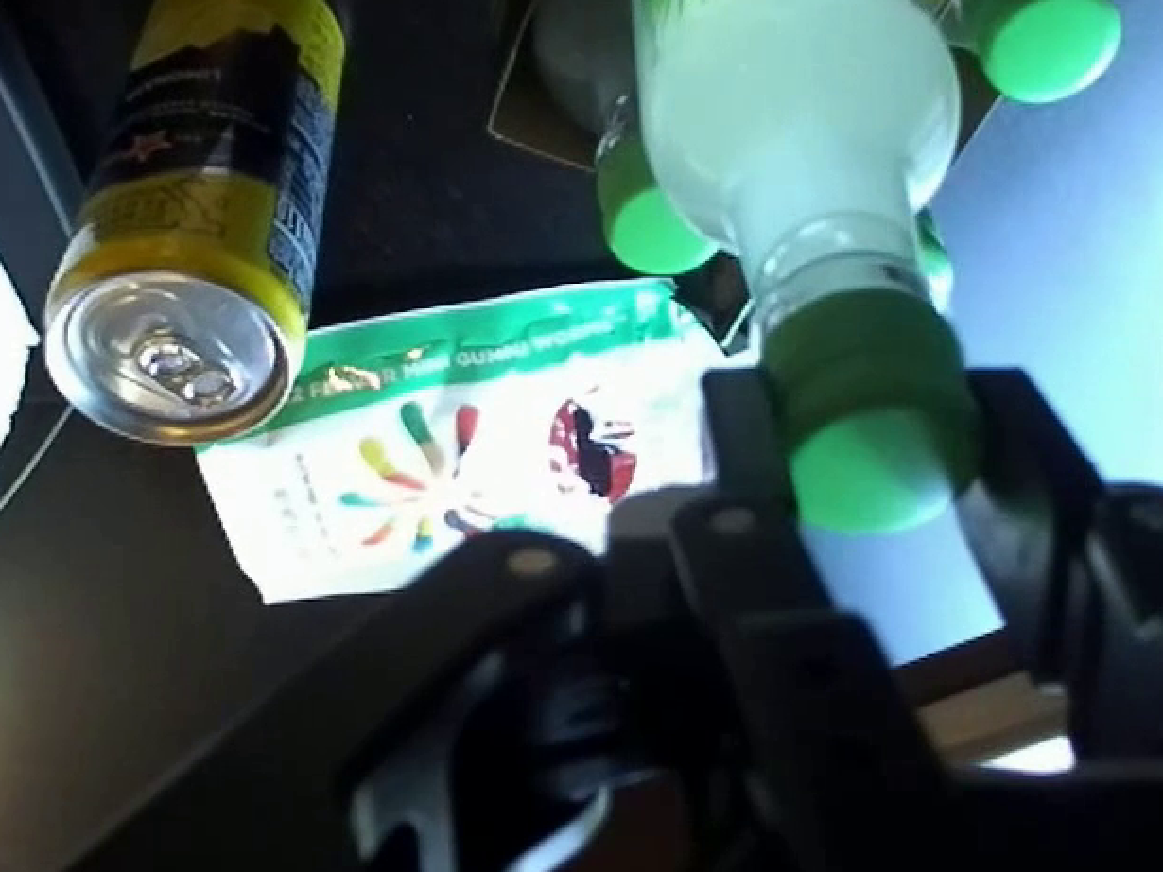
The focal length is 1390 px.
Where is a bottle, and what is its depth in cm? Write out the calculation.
Position in the image: (795, 57)
Edges: (651, 159), (955, 126)
Apparent span = √((955 - 651)² + (159 - 126)²) = 306 px
Physical span ≈ 4.5 cm
Depth = focal length × physical span / apparent span = 1390 × 4.5 / 306 = 20.4 cm
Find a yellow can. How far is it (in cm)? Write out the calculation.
Position in the image: (182, 288)
Edges: (99, 165), (316, 241)
Apparent span = √((316 - 99)² + (241 - 165)²) = 230 px
Physical span ≈ 5.2 cm
Depth = focal length × physical span / apparent span = 1390 × 5.2 / 230 = 31.4 cm
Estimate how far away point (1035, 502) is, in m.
0.144
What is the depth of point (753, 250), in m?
0.190
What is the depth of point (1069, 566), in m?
0.136
